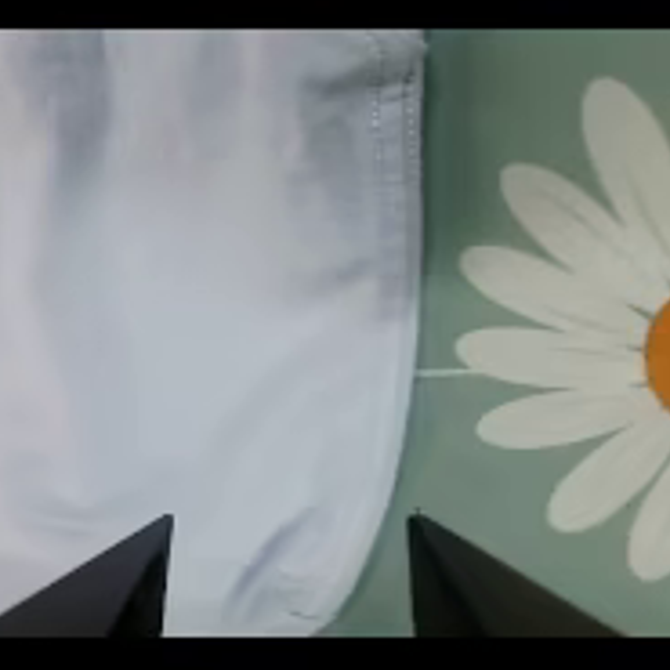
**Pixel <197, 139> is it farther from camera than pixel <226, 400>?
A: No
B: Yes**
A: No

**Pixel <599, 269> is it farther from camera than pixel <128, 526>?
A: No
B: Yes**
A: No

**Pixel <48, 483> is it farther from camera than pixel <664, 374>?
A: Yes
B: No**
A: Yes

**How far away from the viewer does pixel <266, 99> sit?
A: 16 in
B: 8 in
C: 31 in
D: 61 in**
B: 8 in

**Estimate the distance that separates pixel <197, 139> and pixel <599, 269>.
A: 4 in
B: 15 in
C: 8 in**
A: 4 in

